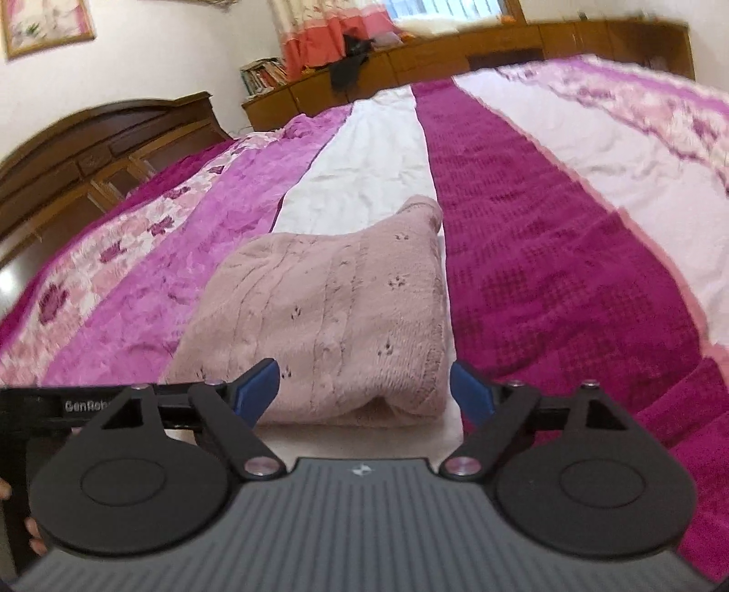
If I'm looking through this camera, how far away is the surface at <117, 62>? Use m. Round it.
about 1.14 m
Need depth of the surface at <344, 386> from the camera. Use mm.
about 191 mm
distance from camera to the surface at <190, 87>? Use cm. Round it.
about 176 cm
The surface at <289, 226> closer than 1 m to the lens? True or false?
true
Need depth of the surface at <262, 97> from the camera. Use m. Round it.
about 2.28 m
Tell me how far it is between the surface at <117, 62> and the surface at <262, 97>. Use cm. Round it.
about 128 cm
